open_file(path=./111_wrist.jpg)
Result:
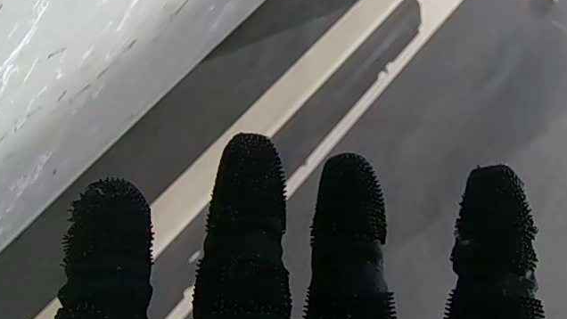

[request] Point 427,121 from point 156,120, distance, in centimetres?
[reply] 32.6
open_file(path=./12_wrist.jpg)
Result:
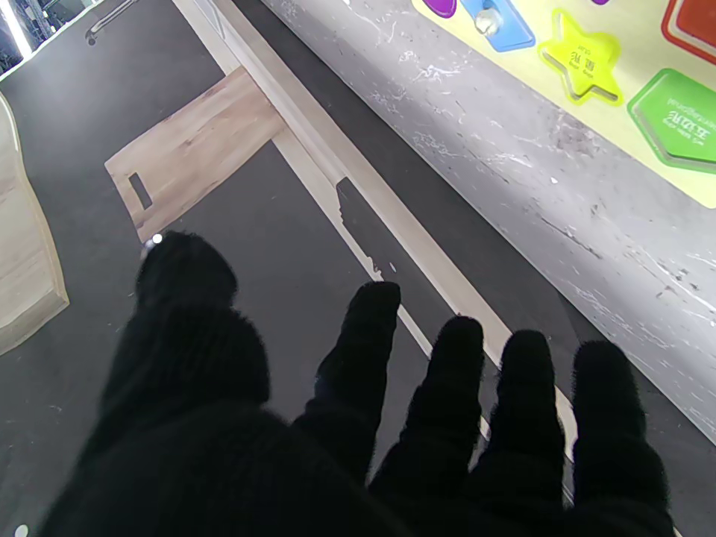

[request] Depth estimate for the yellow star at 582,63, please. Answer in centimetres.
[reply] 18.0
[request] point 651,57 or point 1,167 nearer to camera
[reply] point 651,57
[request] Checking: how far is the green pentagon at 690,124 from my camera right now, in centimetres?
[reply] 15.4
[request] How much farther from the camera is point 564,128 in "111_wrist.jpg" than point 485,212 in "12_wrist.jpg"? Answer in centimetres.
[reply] 16.9
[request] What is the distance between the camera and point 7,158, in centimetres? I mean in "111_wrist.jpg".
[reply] 34.9
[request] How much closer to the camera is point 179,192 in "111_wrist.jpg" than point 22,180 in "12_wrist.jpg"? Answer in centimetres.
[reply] 17.8
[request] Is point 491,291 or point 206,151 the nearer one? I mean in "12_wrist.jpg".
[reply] point 491,291
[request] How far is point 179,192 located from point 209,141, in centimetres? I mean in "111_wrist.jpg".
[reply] 6.3
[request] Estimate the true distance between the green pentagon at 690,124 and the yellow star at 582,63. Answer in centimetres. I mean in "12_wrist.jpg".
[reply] 5.4
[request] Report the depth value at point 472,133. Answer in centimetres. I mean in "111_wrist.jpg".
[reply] 62.1
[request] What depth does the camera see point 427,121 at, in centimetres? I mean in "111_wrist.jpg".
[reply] 60.9
